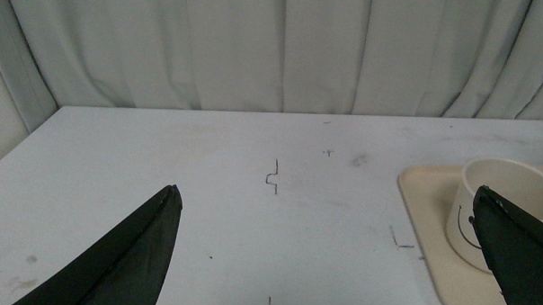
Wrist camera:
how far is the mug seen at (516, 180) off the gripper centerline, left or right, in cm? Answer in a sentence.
The left-right offset of the mug seen at (516, 180) with respect to the end effector is 23.2 cm to the right.
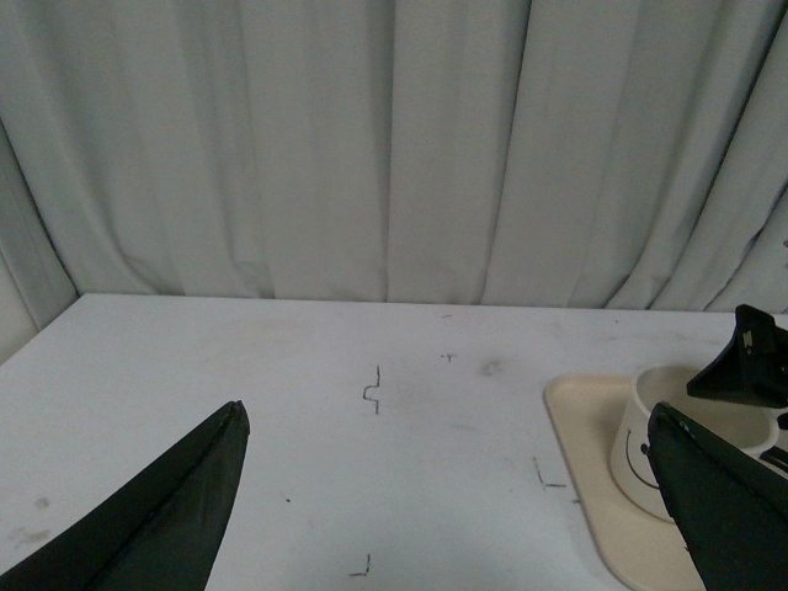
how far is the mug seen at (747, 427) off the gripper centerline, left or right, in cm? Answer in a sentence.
The left-right offset of the mug seen at (747, 427) with respect to the end effector is 23.9 cm to the right.
